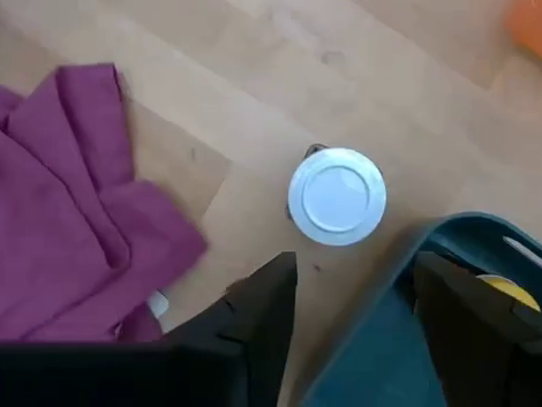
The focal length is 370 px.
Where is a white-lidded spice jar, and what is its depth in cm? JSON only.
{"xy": [338, 196], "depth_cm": 16.8}
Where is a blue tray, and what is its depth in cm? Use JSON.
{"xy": [526, 263], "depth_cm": 25.8}
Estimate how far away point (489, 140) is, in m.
0.28
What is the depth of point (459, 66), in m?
0.27
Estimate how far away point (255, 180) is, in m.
0.27
